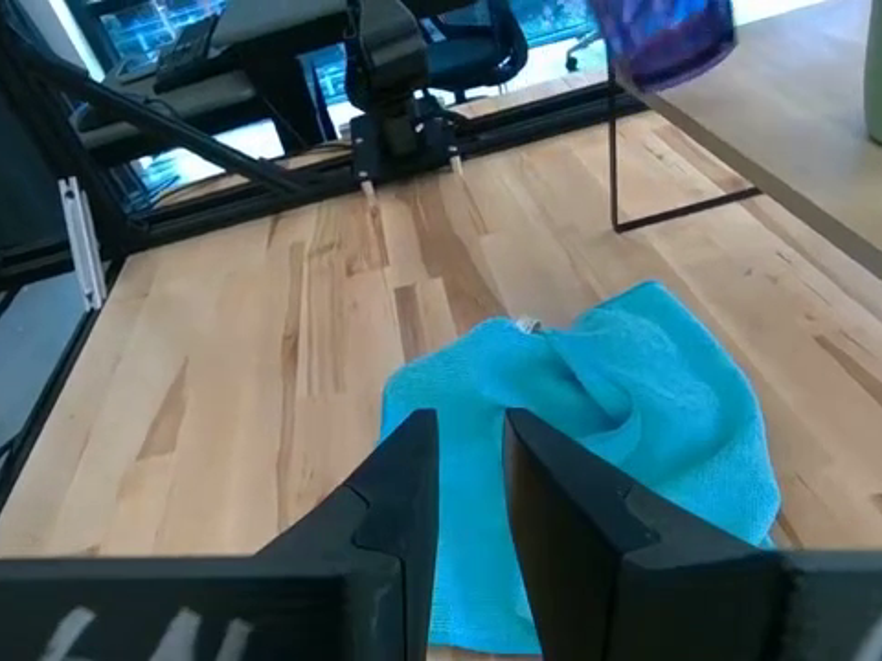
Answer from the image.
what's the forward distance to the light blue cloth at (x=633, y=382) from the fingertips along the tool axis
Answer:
Around 0.202 m
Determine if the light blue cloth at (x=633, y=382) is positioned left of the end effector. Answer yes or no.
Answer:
No
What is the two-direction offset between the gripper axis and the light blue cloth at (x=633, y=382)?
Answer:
Right: 0.106 m / down: 0.087 m
